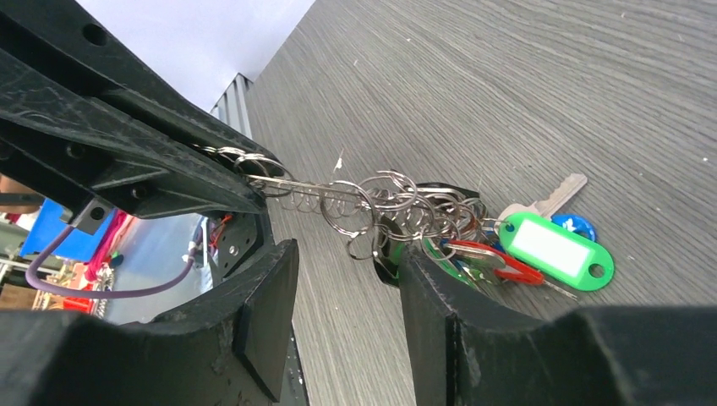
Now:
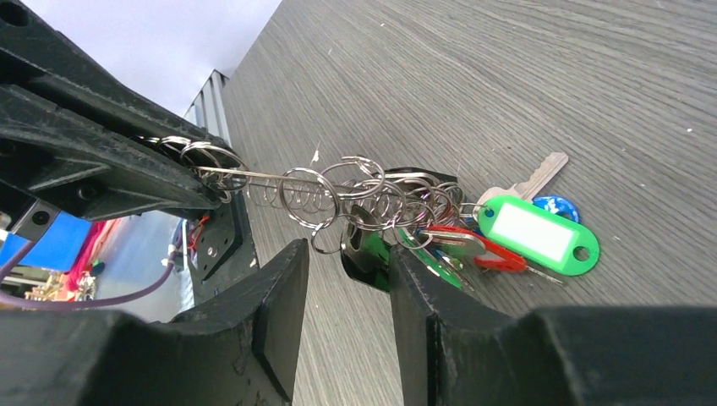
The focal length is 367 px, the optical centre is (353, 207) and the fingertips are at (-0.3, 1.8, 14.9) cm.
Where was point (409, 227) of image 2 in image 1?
[435, 238]
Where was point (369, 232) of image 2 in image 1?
[399, 242]
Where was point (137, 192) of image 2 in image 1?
[186, 194]
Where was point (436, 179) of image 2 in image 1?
[461, 195]
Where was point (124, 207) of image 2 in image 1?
[174, 207]
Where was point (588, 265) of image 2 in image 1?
[603, 282]
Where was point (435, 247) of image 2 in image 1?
[457, 258]
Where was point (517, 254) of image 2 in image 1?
[534, 268]
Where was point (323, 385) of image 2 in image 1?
[340, 383]
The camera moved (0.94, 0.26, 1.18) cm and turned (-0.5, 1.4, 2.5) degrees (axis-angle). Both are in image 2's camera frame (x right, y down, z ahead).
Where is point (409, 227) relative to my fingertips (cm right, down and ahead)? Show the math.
In image 1: (435, 238)
Lens distortion: small
Without the rotation = (435, 238) rotated by (0.5, -1.4, -2.5) degrees = (427, 231)
Disparity in x = 427 - 409 = 18 px
Pixels from centre = 427 - 353 = 74 px
Depth = (focal length * move right - pixels from centre * move ahead) / disparity = (367 * 0.94 - 74 * 1.18) / 18 = (344.98 - 87.32) / 18 = 257.66 / 18 = 14.3 cm
Right of the camera = (x - centre x) * depth / focal length = (409 - 353) * 14.3 / 367 = 2.2 cm
Down from the camera = (y - centre y) * depth / focal length = (227 - 207) * 14.3 / 367 = 0.8 cm
From the fingertips = (right, down, depth) - fingertips = (2.2, 0.8, 14.3) - (-0.3, 1.8, 14.9) = (2.5, -1.0, -0.6) cm
Between the fingers? maybe
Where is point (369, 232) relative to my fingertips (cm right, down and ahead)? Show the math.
In image 1: (399, 242)
Lens distortion: small
Without the rotation = (399, 242) rotated by (0.5, -1.4, -2.5) degrees = (391, 237)
Disparity in x = 391 - 369 = 22 px
Pixels from centre = 391 - 353 = 38 px
Depth = (focal length * move right - pixels from centre * move ahead) / disparity = (367 * 0.94 - 38 * 1.18) / 22 = (344.98 - 44.84) / 22 = 300.14 / 22 = 13.6 cm
Right of the camera = (x - centre x) * depth / focal length = (369 - 353) * 13.6 / 367 = 0.6 cm
Down from the camera = (y - centre y) * depth / focal length = (232 - 207) * 13.6 / 367 = 0.9 cm
From the fingertips = (right, down, depth) - fingertips = (0.6, 0.9, 13.6) - (-0.3, 1.8, 14.9) = (0.9, -0.9, -1.3) cm
Between the fingers? maybe
